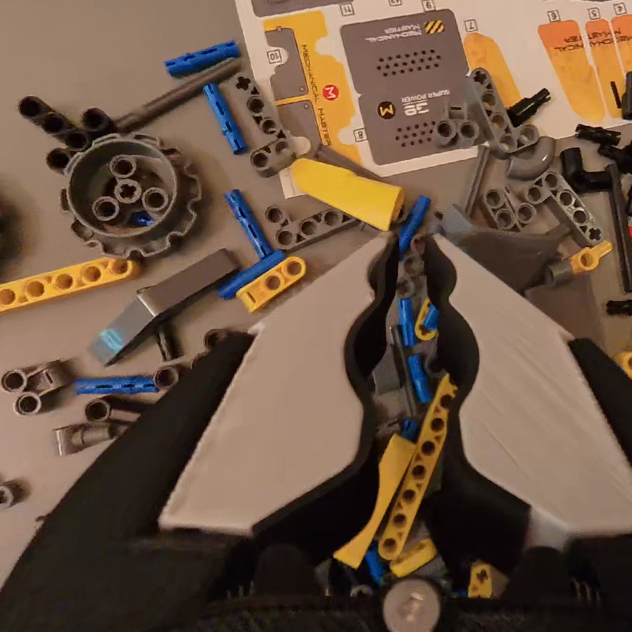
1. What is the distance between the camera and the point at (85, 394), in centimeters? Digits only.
17.2
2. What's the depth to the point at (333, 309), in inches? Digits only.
4.1
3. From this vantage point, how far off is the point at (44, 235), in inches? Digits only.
7.0
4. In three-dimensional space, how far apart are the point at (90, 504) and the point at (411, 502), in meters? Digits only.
0.111
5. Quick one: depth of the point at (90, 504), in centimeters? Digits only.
7.5
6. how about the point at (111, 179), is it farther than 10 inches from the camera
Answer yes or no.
No
